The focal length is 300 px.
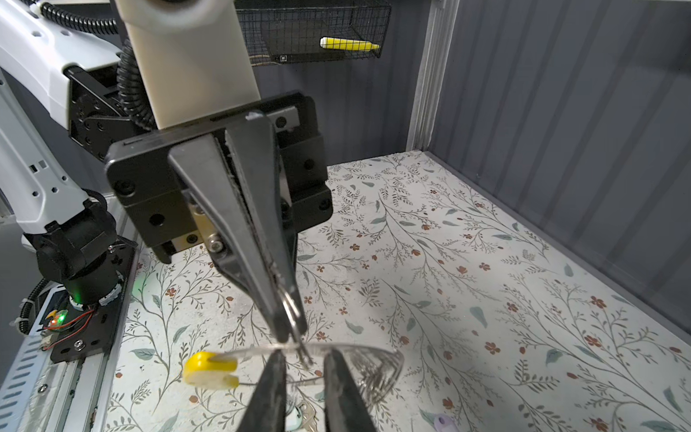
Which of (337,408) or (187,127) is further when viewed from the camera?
(187,127)

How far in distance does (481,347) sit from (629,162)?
1.143 ft

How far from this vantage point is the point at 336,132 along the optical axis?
778 millimetres

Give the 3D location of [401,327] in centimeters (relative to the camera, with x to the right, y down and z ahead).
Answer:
(7.3, 14.2, 43.1)

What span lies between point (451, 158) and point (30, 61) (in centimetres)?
82.4

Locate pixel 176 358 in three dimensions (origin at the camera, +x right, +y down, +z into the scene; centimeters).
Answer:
(-21.9, 17.2, 36.6)

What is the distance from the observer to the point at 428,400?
0.363 metres

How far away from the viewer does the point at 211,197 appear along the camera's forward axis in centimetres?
10.2

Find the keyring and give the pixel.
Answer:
(375, 370)

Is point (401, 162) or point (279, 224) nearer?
point (279, 224)

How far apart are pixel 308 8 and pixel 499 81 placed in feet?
1.387

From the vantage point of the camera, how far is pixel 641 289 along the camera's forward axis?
0.526m

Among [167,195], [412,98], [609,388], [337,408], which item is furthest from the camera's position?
[412,98]

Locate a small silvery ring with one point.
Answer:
(290, 310)

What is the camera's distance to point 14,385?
1.045 feet

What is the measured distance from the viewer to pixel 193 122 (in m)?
0.133

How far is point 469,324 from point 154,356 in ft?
1.388

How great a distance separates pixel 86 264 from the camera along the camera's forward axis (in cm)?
35.2

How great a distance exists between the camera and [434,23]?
721 millimetres
